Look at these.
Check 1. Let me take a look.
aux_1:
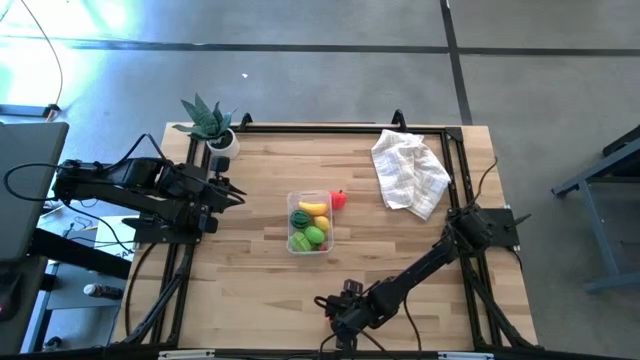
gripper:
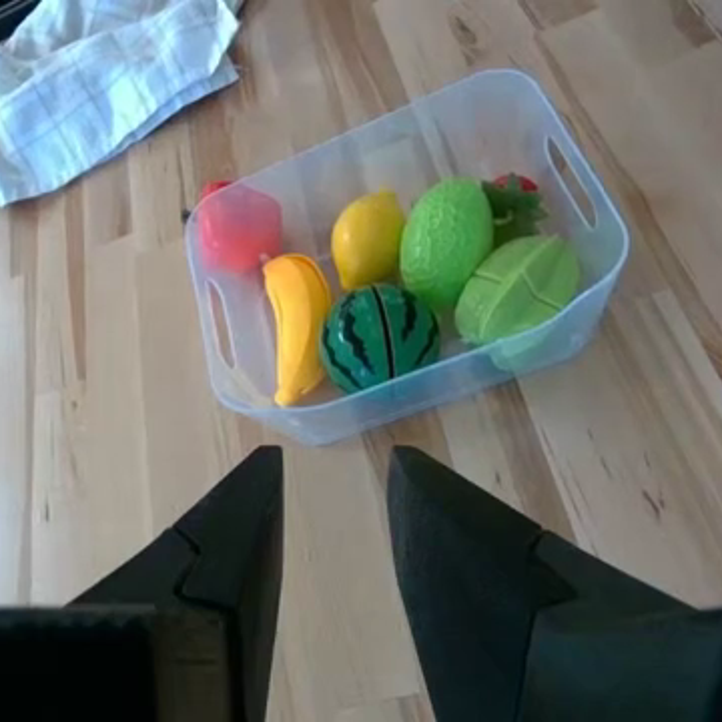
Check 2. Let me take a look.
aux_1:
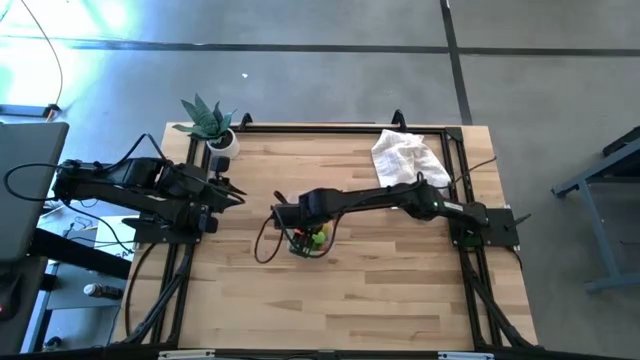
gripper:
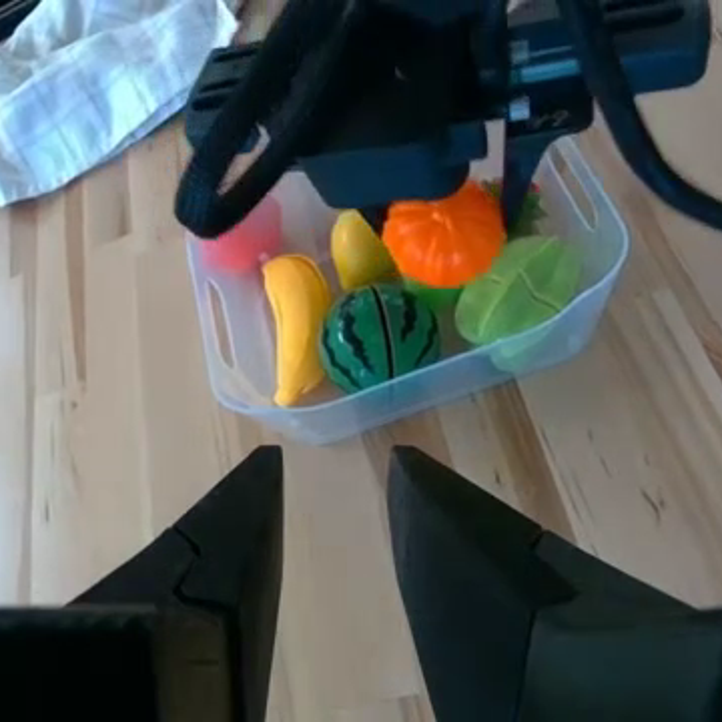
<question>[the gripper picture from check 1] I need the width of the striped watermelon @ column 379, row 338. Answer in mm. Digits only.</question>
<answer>61</answer>
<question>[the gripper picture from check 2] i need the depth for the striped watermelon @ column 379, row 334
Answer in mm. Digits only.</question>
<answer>325</answer>
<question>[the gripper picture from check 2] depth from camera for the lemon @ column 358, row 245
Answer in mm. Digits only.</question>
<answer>359</answer>
